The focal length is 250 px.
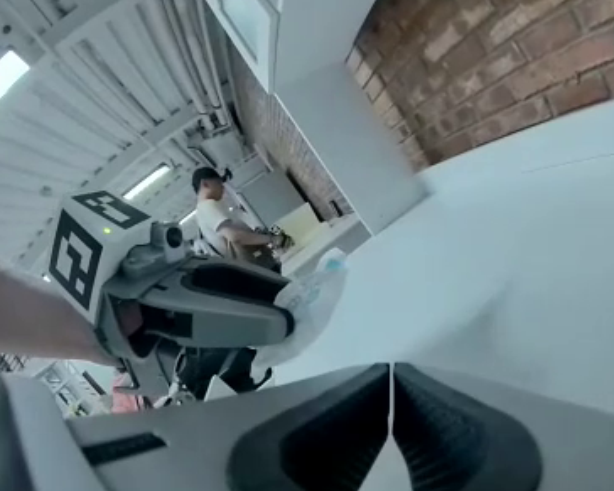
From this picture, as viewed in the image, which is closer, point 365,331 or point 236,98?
point 365,331

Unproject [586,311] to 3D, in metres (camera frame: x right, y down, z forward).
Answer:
(0.193, 0.052, 0.110)

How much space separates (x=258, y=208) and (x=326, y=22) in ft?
7.844

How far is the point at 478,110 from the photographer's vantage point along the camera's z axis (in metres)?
0.458

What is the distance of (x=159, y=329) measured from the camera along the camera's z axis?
0.580ft

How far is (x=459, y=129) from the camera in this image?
54.5 cm

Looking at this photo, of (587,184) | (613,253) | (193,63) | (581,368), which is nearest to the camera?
(581,368)

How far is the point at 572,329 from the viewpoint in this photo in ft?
0.365

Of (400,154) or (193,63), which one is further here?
(193,63)

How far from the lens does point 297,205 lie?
9.285ft

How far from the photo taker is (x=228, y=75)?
250.8 centimetres

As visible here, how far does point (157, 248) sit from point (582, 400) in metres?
0.317

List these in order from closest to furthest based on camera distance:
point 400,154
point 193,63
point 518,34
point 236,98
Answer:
point 518,34 → point 400,154 → point 193,63 → point 236,98

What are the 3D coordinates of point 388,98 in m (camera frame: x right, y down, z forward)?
(0.241, -0.480, 0.727)

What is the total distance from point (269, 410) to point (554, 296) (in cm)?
22.2

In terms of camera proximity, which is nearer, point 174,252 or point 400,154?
point 174,252

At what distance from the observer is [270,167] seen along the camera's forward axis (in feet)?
11.172

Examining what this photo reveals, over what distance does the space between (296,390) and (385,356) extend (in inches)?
7.97

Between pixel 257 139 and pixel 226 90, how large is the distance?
70.6cm

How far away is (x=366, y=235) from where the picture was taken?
133.7 centimetres

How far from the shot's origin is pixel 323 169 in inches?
71.27

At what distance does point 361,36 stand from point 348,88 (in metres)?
0.176

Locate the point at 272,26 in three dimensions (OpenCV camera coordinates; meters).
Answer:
(-0.094, -0.417, 0.419)
